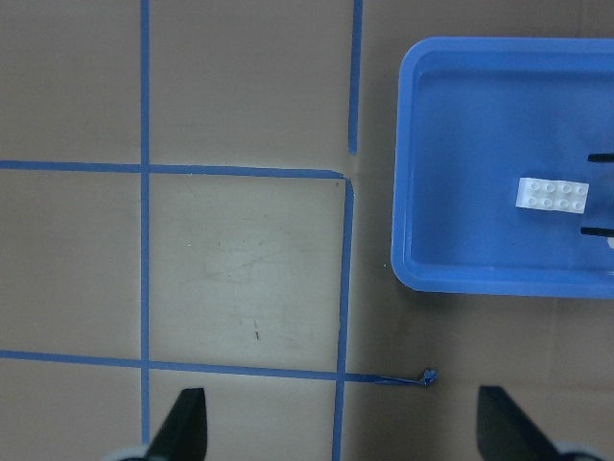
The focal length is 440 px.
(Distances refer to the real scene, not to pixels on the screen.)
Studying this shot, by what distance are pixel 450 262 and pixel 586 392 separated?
0.728ft

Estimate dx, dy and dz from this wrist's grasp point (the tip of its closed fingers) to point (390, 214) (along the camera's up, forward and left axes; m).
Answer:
(0.076, 0.350, -0.080)

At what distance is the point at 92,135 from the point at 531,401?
606 millimetres

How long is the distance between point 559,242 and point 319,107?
0.31 metres

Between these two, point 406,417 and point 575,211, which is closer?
point 575,211

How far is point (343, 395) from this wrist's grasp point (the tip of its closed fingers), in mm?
403

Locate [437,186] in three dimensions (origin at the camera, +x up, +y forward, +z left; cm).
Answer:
(4.9, 50.0, -14.3)

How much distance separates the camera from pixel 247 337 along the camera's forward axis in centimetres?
53.8

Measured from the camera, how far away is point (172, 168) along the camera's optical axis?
0.52 meters

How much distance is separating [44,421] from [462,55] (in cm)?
67.0

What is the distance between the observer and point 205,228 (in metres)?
0.53

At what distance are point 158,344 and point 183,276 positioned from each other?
0.09 metres

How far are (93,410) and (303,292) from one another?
312 mm

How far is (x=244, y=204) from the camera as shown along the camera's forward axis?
52.2cm

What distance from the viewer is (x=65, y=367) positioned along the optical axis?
0.56 metres

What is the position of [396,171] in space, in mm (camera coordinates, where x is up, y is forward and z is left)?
(62, 471, -91)

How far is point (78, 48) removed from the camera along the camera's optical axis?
517mm

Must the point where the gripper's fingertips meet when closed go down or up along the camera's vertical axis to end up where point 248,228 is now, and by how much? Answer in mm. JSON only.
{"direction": "up", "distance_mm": 61}

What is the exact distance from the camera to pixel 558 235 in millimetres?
497

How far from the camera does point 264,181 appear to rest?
0.52 m

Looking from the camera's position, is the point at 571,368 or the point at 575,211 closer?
the point at 575,211

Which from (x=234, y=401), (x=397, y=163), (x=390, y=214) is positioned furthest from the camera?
(x=234, y=401)

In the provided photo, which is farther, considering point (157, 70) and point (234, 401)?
point (234, 401)

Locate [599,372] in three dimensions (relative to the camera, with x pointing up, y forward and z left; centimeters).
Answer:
(-16.5, 51.1, -33.3)

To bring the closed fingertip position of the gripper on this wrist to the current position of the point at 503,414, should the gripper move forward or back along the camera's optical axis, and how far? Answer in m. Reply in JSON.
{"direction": "back", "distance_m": 0.034}

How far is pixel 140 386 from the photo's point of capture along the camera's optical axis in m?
0.56

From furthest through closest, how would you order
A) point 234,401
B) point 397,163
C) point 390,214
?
point 234,401, point 390,214, point 397,163
